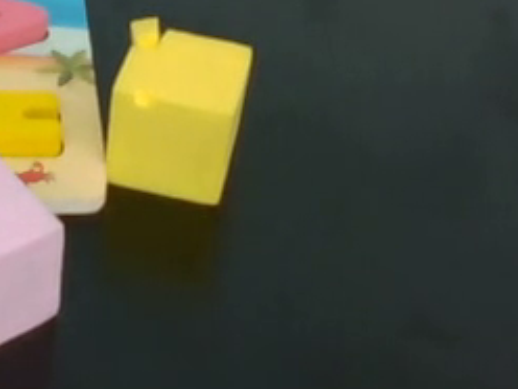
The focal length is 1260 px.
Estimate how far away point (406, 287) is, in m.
0.311
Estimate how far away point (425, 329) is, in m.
0.301
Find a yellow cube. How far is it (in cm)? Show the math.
Location: (178, 99)
Endpoints: (156, 194), (192, 35)
Size in the image = √((192 − 156)² + (194 − 35)²) = 163 px
Physical size ≈ 4.4 cm
Depth = focal length × physical size / size in the image = 1260 × 4.4 / 163 = 34.0 cm
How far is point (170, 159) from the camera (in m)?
0.326
